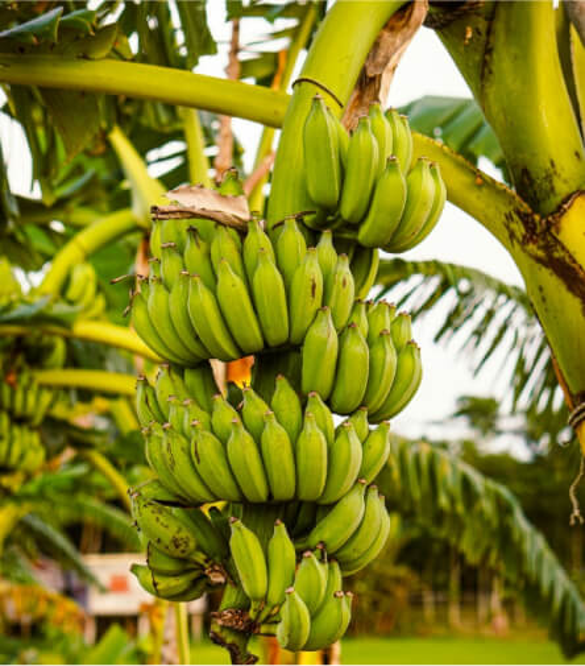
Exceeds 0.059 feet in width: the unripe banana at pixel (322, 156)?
yes
